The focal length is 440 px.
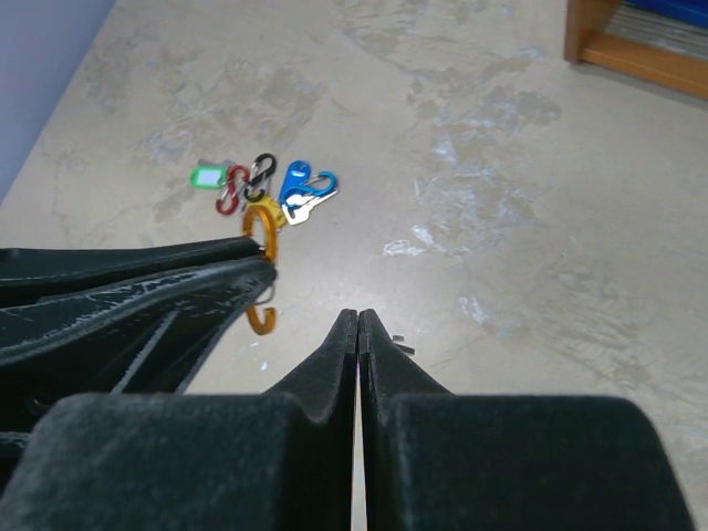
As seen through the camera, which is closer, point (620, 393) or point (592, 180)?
point (620, 393)

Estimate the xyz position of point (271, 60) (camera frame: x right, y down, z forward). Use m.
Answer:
(-0.094, -0.220, 0.449)

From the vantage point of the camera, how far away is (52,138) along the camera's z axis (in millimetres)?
566

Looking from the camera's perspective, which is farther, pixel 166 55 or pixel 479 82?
pixel 166 55

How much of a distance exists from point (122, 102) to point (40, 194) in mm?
161

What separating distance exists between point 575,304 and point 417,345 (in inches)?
4.47

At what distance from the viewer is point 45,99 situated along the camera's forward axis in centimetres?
59.1

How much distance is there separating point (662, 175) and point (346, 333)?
0.28 metres

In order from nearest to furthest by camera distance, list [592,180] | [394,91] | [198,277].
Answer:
[198,277] < [592,180] < [394,91]

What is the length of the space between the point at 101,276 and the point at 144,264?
0.01m

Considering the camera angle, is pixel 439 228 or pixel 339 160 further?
pixel 339 160

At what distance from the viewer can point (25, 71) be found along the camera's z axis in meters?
0.56

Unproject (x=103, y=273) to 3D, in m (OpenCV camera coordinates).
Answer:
(-0.077, 0.001, 0.129)

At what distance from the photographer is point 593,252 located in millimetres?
296

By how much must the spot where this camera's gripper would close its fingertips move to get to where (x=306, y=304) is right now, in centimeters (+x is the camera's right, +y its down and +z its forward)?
(-4.5, 1.3, 22.0)

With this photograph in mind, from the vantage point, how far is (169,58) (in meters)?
0.51

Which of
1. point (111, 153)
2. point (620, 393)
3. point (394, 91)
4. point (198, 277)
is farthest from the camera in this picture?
point (111, 153)

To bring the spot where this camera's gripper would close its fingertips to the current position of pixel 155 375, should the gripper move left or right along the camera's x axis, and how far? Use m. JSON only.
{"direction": "left", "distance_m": 0.070}

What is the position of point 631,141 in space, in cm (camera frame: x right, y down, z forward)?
(19.0, -9.2, 30.2)

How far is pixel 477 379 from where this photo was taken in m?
0.31

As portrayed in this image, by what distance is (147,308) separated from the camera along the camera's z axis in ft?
0.43

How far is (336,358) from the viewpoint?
3.84 inches

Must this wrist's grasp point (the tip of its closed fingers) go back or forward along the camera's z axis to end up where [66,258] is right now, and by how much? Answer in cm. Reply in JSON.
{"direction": "back", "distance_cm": 1.9}

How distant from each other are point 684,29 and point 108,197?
55.9 centimetres

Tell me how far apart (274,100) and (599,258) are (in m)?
0.33

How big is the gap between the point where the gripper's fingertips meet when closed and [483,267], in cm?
19.6

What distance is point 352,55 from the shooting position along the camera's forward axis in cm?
41.1
